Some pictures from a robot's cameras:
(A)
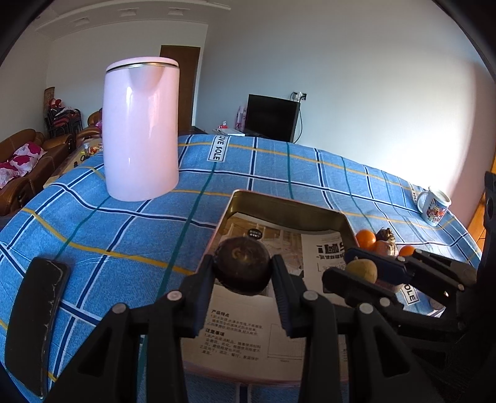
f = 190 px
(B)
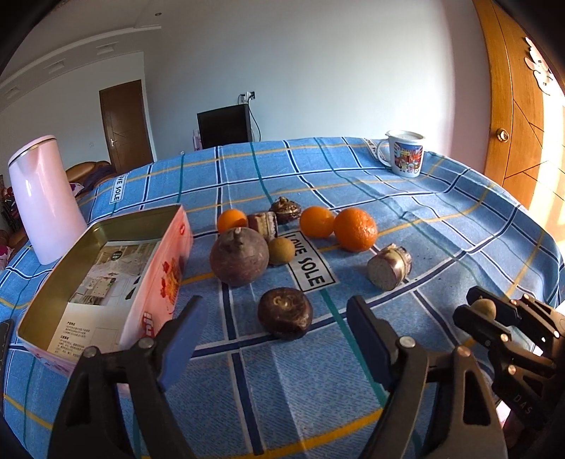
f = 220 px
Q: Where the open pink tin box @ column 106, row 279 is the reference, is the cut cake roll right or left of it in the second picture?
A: right
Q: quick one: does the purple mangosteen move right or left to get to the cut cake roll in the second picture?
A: right
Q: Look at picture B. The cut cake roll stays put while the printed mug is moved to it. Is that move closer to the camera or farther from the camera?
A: closer
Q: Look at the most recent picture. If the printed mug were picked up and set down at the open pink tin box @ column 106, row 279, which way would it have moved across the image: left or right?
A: left
